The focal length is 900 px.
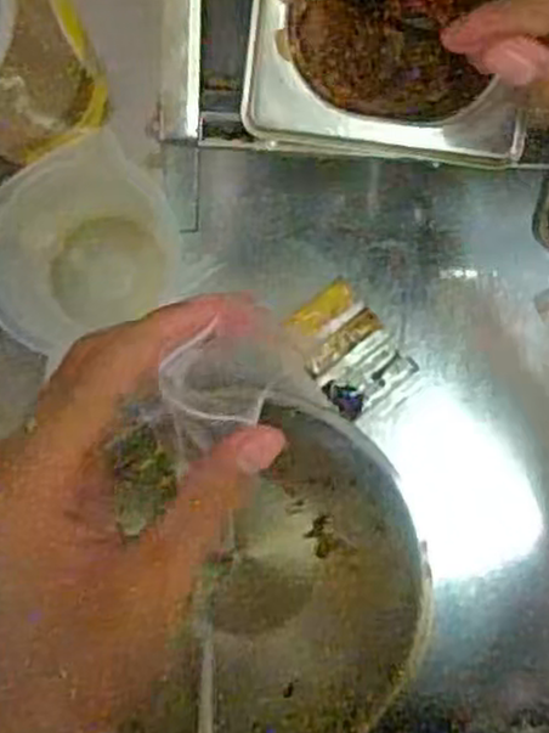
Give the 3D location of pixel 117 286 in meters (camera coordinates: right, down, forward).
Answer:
(-0.096, -0.051, 0.555)

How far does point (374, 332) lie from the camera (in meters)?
0.566

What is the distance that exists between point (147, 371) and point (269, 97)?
0.118 m

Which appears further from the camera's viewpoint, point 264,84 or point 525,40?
point 264,84

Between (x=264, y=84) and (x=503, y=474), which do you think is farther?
(x=503, y=474)

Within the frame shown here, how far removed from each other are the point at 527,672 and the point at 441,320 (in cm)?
21.2

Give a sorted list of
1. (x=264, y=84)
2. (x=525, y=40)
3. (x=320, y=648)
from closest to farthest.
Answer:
1. (x=525, y=40)
2. (x=264, y=84)
3. (x=320, y=648)

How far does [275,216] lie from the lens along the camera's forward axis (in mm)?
559

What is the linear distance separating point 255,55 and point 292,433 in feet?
0.957

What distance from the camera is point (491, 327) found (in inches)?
22.29

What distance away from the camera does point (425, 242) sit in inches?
22.26

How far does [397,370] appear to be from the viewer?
0.564 metres

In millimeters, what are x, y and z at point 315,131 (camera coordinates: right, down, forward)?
(16, -91, 339)

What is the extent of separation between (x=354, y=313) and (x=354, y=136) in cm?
23.2

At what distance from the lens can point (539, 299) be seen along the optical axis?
566mm

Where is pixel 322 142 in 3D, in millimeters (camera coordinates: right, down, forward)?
(19, -88, 343)

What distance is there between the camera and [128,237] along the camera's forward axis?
0.550m

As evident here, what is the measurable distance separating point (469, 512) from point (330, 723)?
5.59 inches

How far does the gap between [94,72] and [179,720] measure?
0.355m

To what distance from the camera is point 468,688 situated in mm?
534

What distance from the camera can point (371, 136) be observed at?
0.343 metres

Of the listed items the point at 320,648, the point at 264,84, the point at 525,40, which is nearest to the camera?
the point at 525,40
